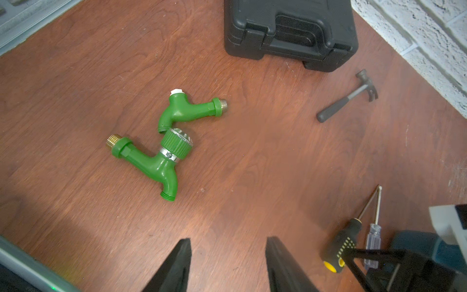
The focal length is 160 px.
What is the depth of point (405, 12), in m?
0.393
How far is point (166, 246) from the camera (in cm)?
22.2
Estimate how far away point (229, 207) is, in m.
0.251
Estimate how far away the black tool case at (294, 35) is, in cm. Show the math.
True size ≈ 23.2 cm
Edge pixels: (224, 35), (356, 35)
Apparent size = 356 - 224 = 132 px
Depth = focal length · true size / apparent size = 160 · 23.2 / 132 = 28.1 cm
